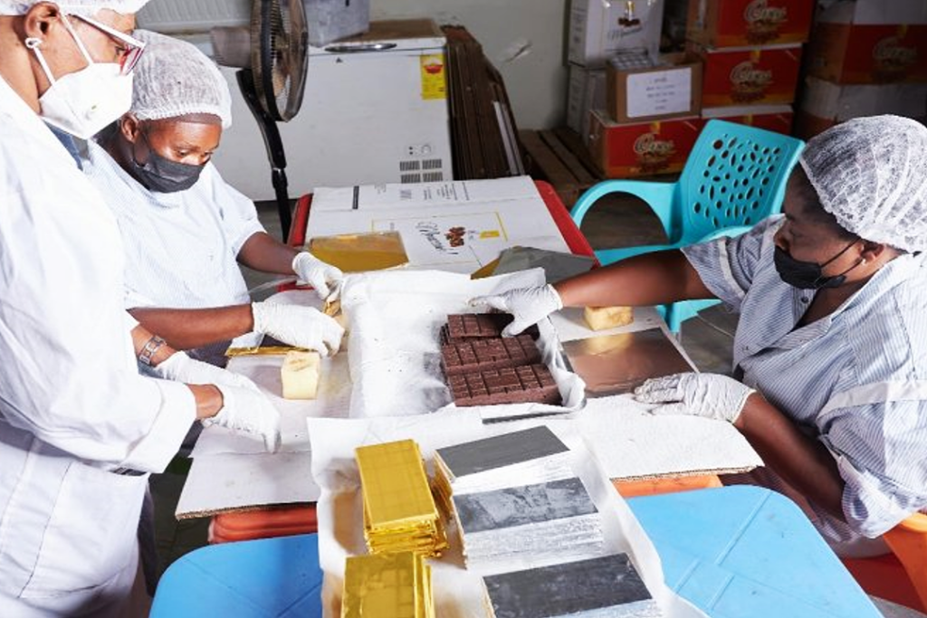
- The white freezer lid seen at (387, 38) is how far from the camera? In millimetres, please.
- roughly 3830 millimetres
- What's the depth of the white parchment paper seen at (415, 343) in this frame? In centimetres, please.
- roughly 185.9 centimetres
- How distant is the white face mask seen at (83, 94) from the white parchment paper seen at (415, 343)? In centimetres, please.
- roughly 69.9 centimetres
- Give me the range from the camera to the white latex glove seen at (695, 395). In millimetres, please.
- roughly 1688 millimetres
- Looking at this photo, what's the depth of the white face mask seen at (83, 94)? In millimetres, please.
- roughly 1470 millimetres
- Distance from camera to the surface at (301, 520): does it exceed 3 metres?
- no
